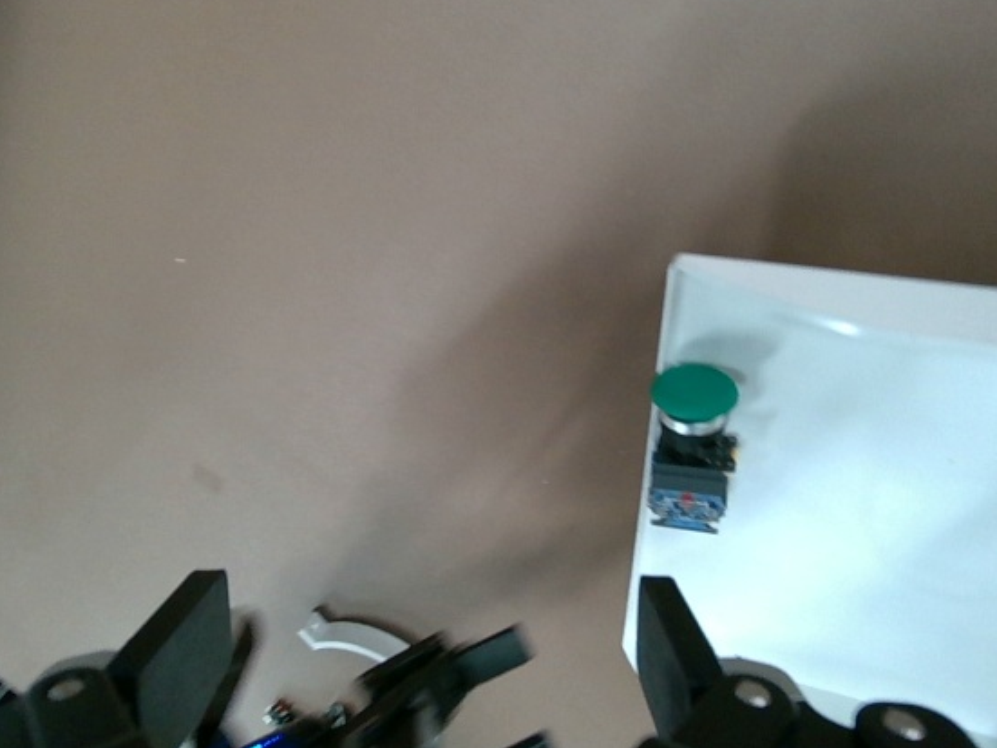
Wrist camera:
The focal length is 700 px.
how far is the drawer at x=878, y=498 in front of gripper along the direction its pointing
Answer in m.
Approximately 0.162 meters.
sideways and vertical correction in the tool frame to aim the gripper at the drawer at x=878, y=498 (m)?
0.199 meters to the right; 0.036 meters down.
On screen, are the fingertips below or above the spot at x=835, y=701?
Above.
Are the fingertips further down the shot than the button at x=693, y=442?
Yes.
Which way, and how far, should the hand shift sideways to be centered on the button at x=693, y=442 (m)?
0.106 meters to the right.
